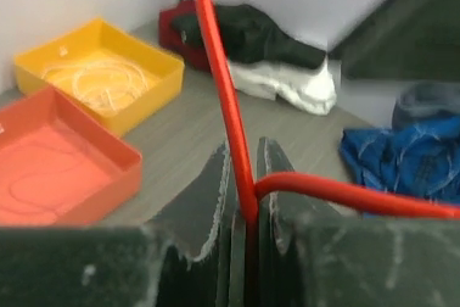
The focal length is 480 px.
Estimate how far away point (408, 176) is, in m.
0.671
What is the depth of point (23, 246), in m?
0.033
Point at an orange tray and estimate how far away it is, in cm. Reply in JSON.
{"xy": [33, 163], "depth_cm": 65.2}
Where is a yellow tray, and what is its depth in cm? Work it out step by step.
Position in the image: (122, 78)
Edges: (40, 46), (167, 103)
Size in pixels = sqrt((167 - 40)^2 + (103 - 46)^2) = 139 px
True size ≈ 22.3 cm
Distance from the camera = focal length * true size / size in pixels = 480 * 22.3 / 139 = 77.0 cm
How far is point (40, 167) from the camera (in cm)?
65.0
